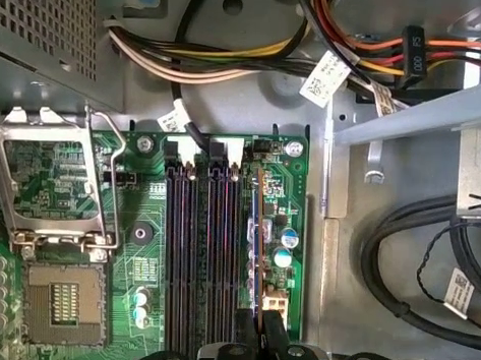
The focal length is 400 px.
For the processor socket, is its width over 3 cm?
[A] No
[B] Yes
[B]

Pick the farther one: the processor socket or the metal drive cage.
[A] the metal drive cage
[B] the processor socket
[B]

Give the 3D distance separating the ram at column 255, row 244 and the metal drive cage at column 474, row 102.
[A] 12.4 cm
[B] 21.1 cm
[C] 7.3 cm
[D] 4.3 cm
[A]

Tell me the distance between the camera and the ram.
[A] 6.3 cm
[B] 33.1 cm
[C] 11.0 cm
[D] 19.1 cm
[D]

